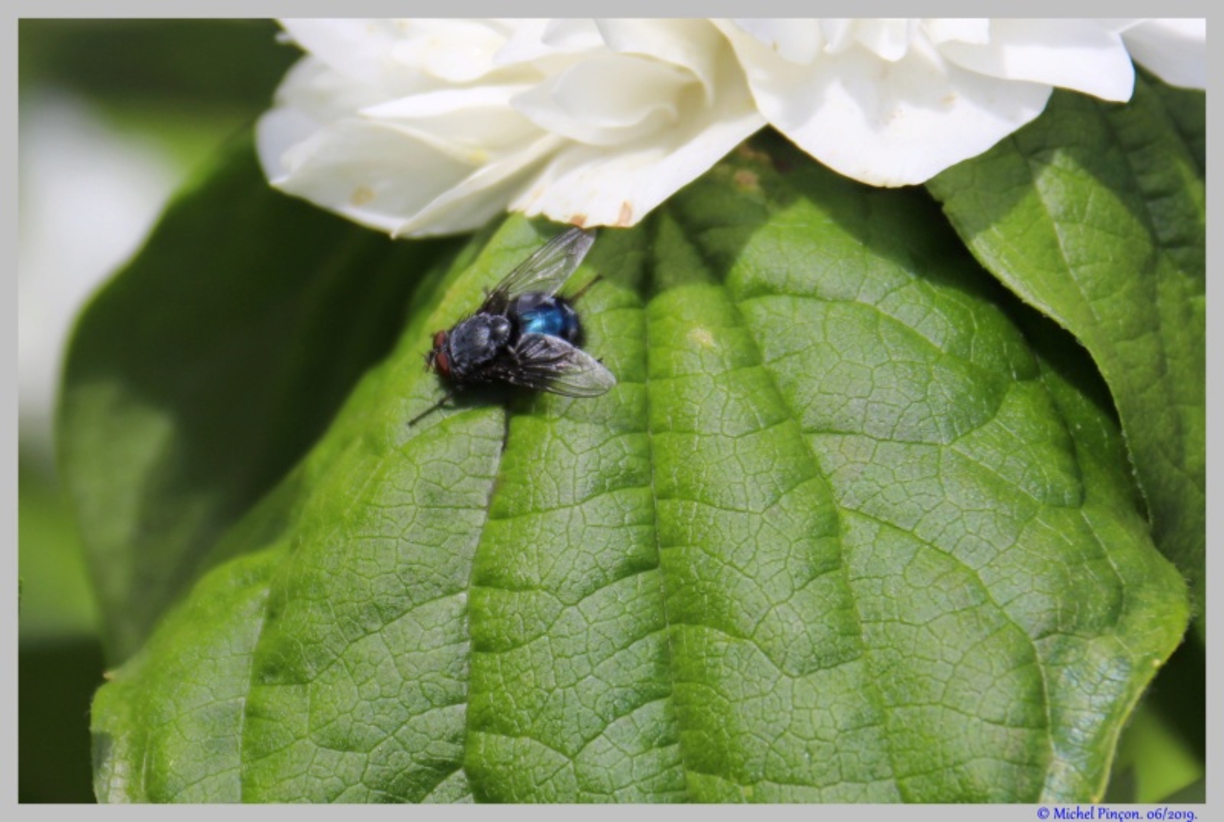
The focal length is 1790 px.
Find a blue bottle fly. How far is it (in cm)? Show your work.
Location: (525, 331)
Edge pixels: (409, 424), (597, 277)
Apparent size = √((597 − 409)² + (424 − 277)²) = 239 px
Real size ≈ 1.7 cm
Depth = focal length × real size ÷ apparent size = 1790 × 1.7 ÷ 239 = 12.7 cm
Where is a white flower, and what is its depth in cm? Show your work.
Location: (664, 104)
Edge pixels: (259, 135), (1200, 58)
Apparent size = √((1200 − 259)² + (135 − 58)²) = 944 px
Real size ≈ 6.4 cm
Depth = focal length × real size ÷ apparent size = 1790 × 6.4 ÷ 944 = 12.1 cm
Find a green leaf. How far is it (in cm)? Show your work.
Location: (683, 541)
Edge pixels: (101, 694), (1119, 456)
Apparent size = √((1119 − 101)² + (694 − 456)²) = 1045 px
Real size ≈ 6.6 cm
Depth = focal length × real size ÷ apparent size = 1790 × 6.6 ÷ 1045 = 11.3 cm
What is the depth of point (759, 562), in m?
0.111
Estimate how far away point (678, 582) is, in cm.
11.2
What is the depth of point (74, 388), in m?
0.153
